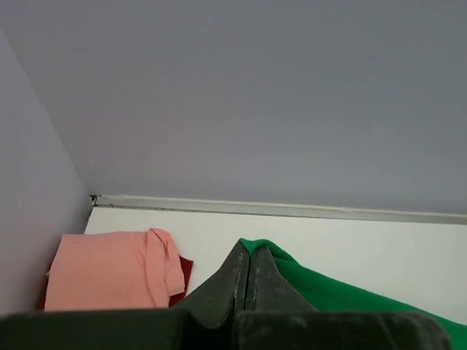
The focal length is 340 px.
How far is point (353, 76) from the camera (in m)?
0.55
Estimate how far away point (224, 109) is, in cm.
60.7
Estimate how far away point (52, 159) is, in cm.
63.4
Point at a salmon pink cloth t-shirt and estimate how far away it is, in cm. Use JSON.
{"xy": [116, 270], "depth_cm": 62.5}
